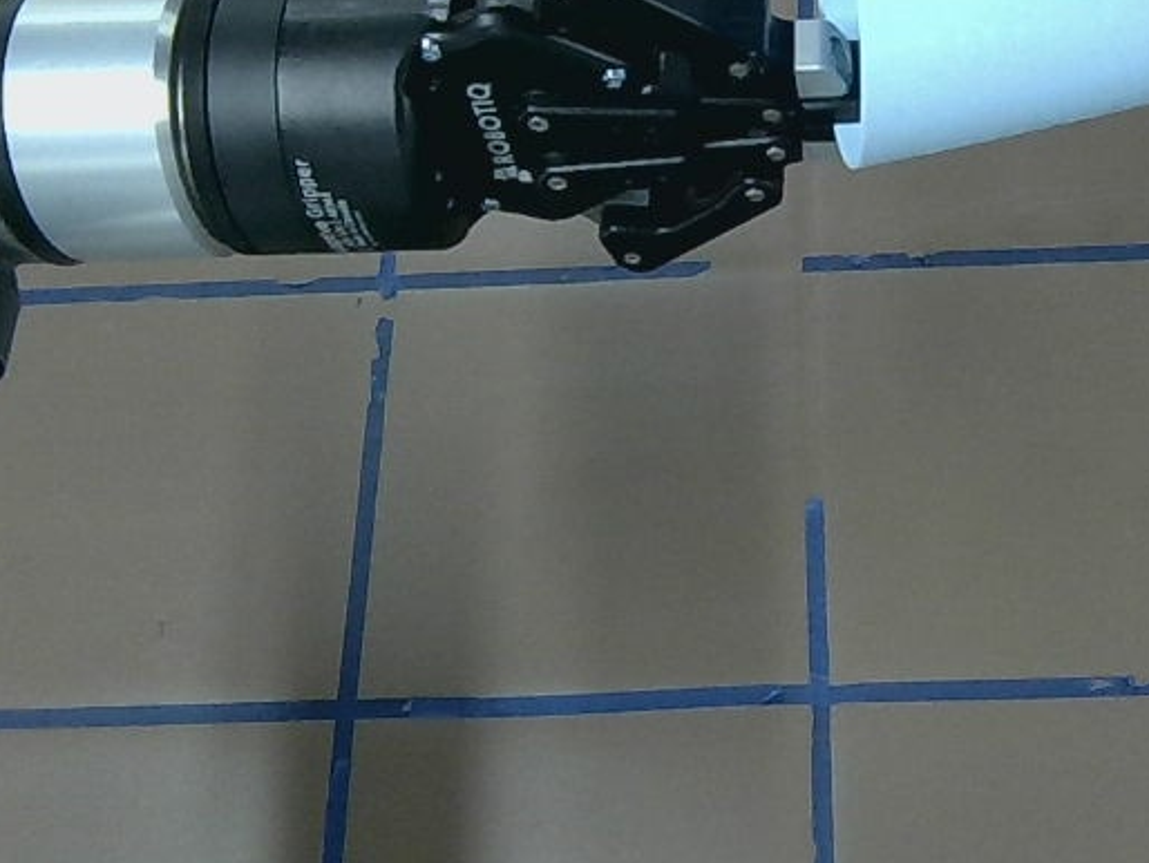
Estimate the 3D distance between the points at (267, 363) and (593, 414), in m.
0.189
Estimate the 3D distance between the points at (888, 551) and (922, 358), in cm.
11.0
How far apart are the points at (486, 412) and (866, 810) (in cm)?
29.3
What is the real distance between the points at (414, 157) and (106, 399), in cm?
58.2
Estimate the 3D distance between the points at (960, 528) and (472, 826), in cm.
28.6
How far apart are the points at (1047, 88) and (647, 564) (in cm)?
51.9
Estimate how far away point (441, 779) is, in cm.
77.7
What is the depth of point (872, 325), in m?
0.868
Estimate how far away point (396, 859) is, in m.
0.766
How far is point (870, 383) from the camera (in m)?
0.854
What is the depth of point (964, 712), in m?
0.776
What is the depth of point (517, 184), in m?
0.418
